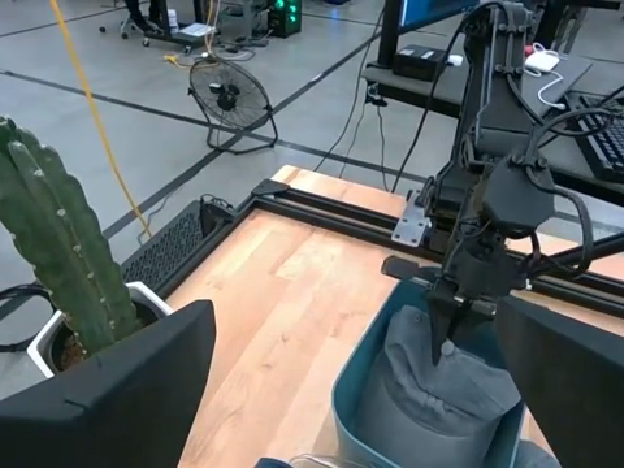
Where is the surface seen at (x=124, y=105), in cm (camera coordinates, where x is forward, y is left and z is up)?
(338.5, 151.5, 103.1)

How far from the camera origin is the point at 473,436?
1.546 feet

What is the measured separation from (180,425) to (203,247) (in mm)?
672

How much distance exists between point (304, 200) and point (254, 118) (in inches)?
83.36

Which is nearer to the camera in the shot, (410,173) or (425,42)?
(425,42)

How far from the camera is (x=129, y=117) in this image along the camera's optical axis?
3213 millimetres

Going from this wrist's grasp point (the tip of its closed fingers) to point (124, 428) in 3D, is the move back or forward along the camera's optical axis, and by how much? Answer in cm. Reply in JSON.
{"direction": "back", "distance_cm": 4.3}

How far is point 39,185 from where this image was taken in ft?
1.01

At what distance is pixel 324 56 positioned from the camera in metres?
4.64

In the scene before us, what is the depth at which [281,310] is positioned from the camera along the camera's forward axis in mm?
656

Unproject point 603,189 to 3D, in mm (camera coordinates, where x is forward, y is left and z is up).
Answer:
(907, -633, 97)

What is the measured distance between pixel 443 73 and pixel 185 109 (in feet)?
8.77

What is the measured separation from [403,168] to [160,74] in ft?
8.56

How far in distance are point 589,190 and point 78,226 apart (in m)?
1.01

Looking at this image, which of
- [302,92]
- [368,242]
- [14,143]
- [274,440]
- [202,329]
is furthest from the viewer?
[302,92]

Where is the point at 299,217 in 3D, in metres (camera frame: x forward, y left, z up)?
(0.836, 0.025, 0.032)

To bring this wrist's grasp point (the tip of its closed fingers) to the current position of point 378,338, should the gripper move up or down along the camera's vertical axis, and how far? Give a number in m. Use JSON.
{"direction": "down", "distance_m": 0.113}

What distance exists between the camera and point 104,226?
215.4 cm

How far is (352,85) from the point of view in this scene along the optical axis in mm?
3994

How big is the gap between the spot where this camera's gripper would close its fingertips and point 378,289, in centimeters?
60.3

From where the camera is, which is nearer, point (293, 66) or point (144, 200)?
point (144, 200)

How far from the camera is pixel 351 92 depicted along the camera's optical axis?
12.603 ft

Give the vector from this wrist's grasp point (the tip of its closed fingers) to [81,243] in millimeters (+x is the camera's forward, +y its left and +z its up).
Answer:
(232, 198, 12)

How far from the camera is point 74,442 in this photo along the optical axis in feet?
0.18

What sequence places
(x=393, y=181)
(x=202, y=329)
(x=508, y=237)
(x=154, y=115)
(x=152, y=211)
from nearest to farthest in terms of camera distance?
(x=202, y=329) < (x=508, y=237) < (x=152, y=211) < (x=393, y=181) < (x=154, y=115)

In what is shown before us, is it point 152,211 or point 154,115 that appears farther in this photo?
point 154,115

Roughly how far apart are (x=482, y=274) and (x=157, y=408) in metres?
0.38
